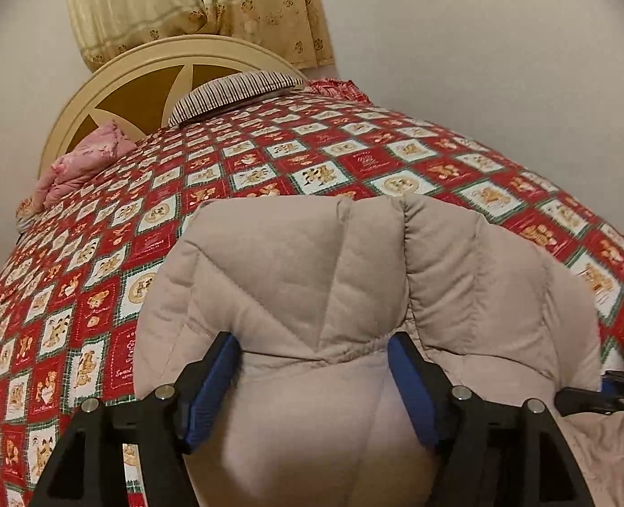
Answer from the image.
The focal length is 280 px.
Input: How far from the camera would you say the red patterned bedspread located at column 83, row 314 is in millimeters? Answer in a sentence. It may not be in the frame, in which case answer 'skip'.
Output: The red patterned bedspread located at column 83, row 314 sits about 294 mm away.
